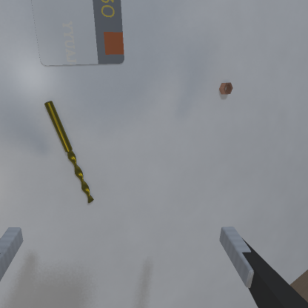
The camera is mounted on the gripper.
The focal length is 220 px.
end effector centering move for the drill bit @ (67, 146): 0.03 metres left / 0.02 metres up
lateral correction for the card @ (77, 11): 0.03 metres left
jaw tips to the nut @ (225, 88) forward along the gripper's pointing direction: 0.12 metres
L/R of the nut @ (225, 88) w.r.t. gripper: right
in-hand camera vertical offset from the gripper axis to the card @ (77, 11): 0.10 metres up
